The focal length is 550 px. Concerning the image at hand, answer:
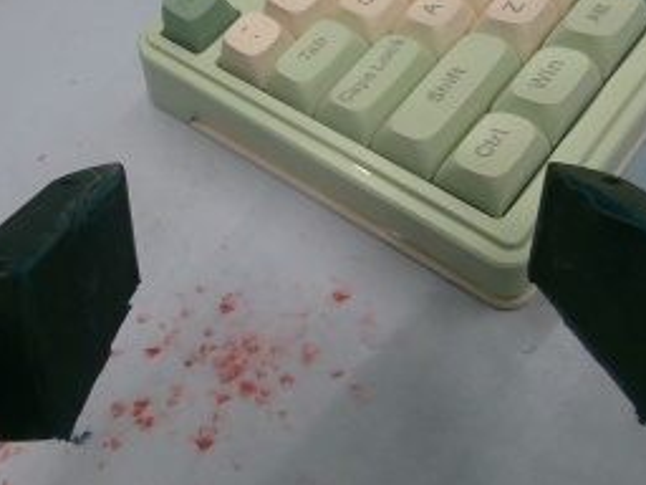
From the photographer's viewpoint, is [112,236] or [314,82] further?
[314,82]

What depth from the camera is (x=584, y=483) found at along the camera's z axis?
11.4cm

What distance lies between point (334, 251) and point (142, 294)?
5.9cm

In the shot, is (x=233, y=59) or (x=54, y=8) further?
(x=54, y=8)

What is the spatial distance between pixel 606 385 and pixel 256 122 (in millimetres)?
108

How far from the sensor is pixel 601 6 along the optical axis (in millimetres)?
136

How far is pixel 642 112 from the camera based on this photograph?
0.429ft

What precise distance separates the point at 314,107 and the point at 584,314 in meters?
0.086

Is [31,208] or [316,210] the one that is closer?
[31,208]

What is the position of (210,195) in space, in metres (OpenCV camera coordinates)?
(-0.036, -0.015, 0.175)

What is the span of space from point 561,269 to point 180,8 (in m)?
0.131

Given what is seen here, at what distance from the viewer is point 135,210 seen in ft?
0.589

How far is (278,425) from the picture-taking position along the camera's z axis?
13.4 cm

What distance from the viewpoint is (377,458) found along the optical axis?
12.5 cm

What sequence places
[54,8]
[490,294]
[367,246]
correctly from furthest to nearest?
[54,8] > [367,246] > [490,294]

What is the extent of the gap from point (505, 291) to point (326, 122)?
6.2 centimetres

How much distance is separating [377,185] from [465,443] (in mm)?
62

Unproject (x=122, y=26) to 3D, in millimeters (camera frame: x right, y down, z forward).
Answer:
(-87, -94, 233)

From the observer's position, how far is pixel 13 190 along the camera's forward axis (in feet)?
0.651

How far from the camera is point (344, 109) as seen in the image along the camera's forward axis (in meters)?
0.138

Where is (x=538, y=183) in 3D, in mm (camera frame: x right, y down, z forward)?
(49, -13, 125)

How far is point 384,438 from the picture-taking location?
5.01 inches

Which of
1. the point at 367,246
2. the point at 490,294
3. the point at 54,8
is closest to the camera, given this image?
the point at 490,294
